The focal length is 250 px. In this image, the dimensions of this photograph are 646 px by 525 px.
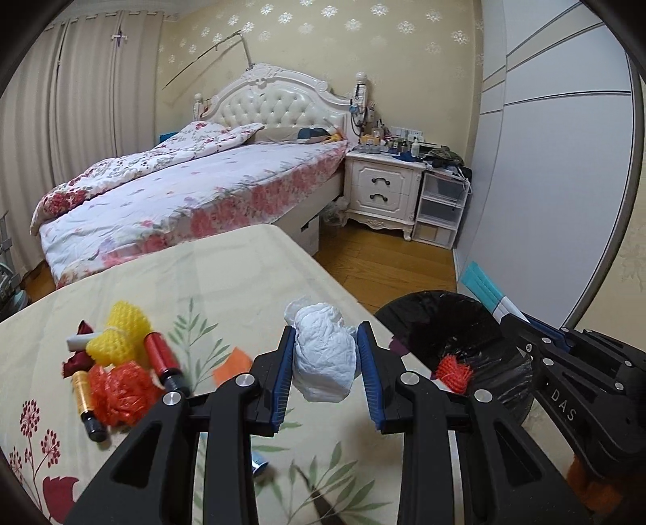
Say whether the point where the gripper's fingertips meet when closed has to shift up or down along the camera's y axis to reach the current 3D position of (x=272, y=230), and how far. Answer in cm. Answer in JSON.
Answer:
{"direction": "up", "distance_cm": 10.2}

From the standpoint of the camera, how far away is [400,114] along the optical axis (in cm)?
161.6

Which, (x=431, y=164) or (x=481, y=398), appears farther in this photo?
(x=431, y=164)

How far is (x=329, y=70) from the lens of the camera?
156.6 cm

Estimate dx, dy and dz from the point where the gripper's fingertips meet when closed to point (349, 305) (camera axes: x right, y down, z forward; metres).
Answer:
(0.025, 0.001, 0.130)

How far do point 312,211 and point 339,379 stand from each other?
1298mm

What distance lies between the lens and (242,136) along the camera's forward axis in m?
1.566

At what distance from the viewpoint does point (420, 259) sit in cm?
153.9

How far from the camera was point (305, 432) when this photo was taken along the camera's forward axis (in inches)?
5.95

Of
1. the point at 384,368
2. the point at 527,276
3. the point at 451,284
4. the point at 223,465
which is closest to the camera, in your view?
the point at 223,465

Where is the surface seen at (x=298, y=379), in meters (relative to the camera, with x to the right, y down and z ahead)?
(-0.012, 0.048, 0.103)

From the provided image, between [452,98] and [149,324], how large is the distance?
2.160 meters

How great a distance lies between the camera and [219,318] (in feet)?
0.779

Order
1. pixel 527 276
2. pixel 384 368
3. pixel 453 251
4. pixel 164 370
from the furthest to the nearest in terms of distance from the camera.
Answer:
pixel 453 251 > pixel 527 276 > pixel 164 370 > pixel 384 368

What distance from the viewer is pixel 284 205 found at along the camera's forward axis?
0.991 meters

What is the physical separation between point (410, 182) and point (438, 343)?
1.350 m

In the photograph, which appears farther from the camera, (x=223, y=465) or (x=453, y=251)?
(x=453, y=251)

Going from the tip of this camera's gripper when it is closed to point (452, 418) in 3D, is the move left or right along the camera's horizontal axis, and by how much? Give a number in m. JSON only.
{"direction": "right", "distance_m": 0.040}

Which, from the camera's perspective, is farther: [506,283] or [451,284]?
[451,284]

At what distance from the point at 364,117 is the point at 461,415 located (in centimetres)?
205.4

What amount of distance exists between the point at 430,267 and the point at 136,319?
5.055ft

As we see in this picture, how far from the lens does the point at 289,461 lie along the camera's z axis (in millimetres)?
132

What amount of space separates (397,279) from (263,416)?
4.458ft

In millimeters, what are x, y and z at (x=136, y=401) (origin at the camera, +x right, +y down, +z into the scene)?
(-133, 91, 118)

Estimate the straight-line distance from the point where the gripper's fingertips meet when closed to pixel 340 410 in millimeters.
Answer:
79

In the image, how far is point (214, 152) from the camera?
135.6 centimetres

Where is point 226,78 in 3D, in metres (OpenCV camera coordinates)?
(-1.034, -2.005, 1.830)
